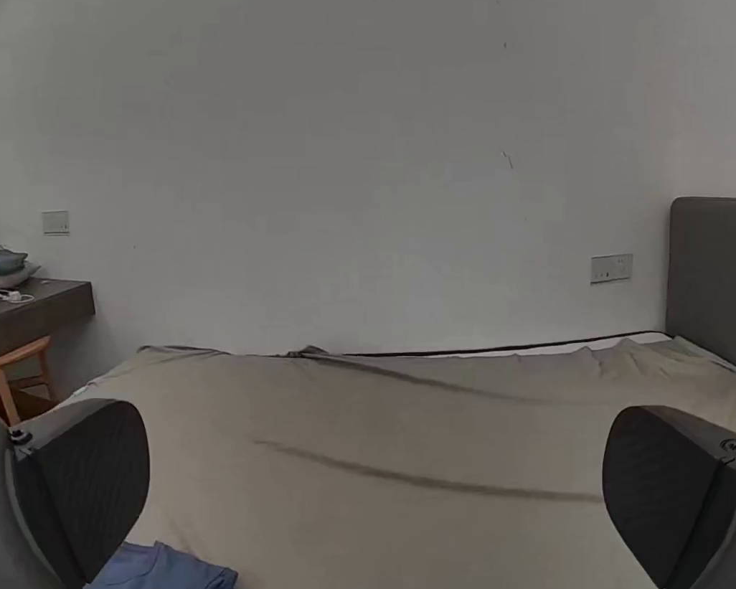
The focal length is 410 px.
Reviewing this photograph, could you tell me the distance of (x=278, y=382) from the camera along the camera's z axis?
1207mm

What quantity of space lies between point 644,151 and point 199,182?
1578 mm

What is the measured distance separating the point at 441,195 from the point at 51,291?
57.76 inches

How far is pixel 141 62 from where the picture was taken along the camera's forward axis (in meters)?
1.198

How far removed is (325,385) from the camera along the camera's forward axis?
3.877ft

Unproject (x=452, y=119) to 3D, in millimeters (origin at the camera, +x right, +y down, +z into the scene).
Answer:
(269, -548, 1187)

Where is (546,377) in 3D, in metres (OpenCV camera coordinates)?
(0.508, 0.258, 1.108)

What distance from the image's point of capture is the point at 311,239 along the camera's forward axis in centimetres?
132.2

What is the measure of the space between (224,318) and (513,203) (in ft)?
3.528

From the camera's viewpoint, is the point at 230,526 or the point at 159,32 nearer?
the point at 230,526

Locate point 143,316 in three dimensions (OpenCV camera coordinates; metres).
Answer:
(-0.870, 0.116, 1.451)

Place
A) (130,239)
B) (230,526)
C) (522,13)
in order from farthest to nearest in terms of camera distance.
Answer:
(130,239) > (522,13) > (230,526)

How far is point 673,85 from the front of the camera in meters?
1.055

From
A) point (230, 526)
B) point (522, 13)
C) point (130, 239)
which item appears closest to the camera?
point (230, 526)

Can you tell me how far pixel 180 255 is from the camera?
1373mm

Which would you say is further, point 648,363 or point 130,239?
point 130,239

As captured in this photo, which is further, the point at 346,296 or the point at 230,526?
the point at 346,296

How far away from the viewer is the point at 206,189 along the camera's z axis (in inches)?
51.38

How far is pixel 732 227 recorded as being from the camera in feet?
2.817

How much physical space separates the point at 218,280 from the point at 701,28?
1877mm

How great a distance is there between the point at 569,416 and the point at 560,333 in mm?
516

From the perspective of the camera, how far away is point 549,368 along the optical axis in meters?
1.158

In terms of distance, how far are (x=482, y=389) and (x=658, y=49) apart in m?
1.349
